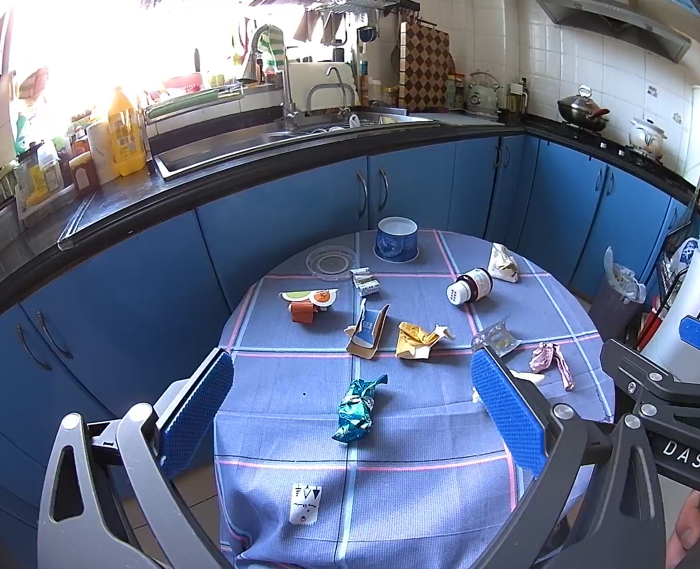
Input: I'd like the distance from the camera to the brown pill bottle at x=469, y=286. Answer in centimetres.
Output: around 39.5 cm
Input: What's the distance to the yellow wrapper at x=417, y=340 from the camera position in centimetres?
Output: around 35.9 cm
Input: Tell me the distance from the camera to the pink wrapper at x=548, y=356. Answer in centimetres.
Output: around 31.1 cm
